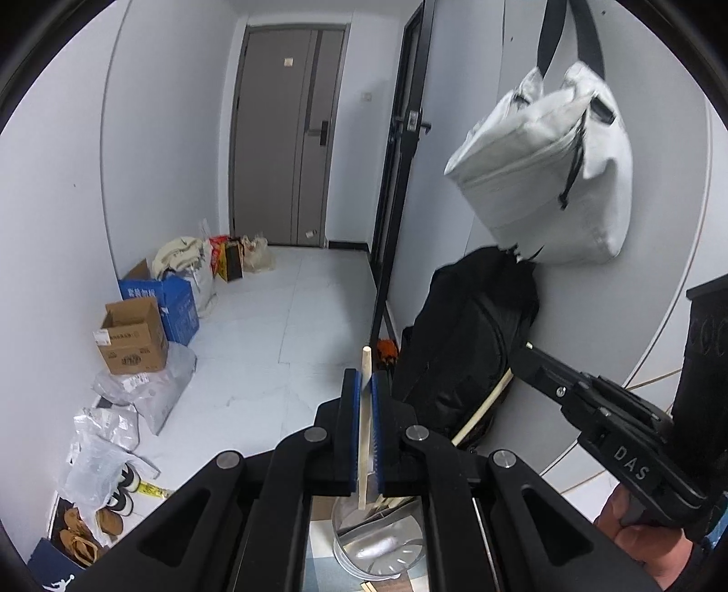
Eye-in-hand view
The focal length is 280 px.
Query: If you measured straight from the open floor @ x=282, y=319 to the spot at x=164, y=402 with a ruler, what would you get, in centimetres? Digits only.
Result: 78.3
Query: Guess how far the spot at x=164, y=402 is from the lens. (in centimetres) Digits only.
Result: 79.9
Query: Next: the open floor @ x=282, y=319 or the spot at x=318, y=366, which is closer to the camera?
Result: spot at x=318, y=366
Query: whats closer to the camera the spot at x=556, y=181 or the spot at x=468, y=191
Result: spot at x=556, y=181
